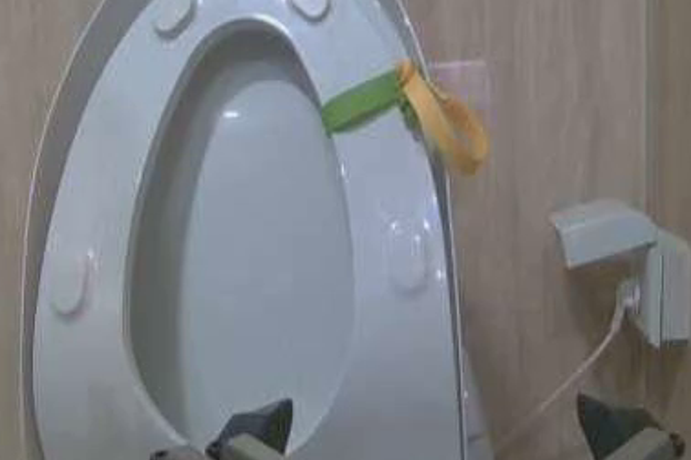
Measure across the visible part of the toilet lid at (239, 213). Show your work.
Actual size ≈ 38.3 cm
Edge pixels: (27, 233), (444, 195)
Apparent size = √((444 − 27)² + (233 − 195)²) = 419 px
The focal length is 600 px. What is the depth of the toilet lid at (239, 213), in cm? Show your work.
Depth = focal length × actual size / apparent size = 600 × 38.3 / 419 = 54.8 cm
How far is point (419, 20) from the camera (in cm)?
85.0
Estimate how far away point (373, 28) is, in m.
0.552
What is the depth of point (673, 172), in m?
0.762
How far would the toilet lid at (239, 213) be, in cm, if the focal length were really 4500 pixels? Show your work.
Depth = focal length × actual size / apparent size = 4500 × 38.3 / 419 = 411.3 cm
